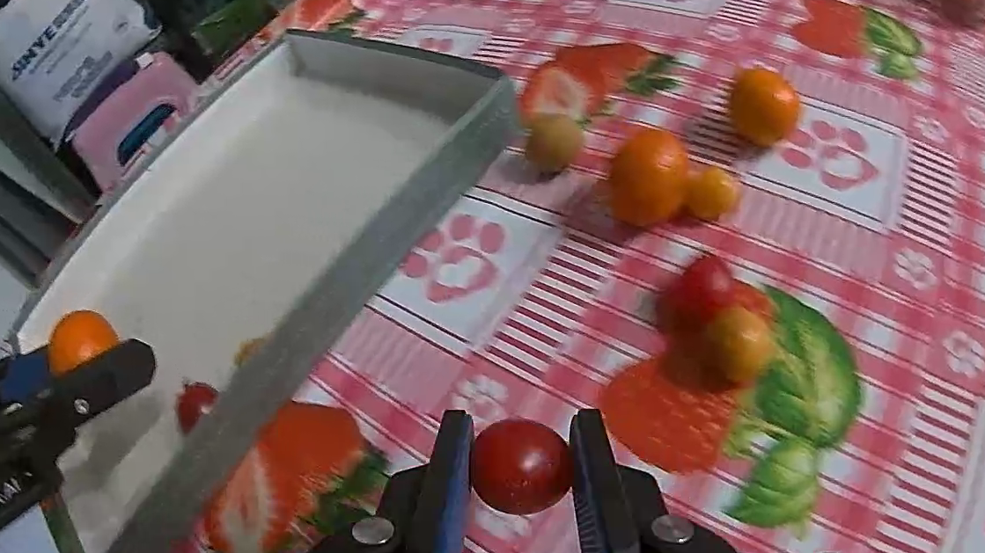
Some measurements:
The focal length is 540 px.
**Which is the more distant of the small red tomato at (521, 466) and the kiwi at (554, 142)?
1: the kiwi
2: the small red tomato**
1

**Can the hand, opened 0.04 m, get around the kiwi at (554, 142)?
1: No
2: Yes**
2

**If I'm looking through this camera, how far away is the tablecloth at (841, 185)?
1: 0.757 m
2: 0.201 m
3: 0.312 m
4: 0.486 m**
2

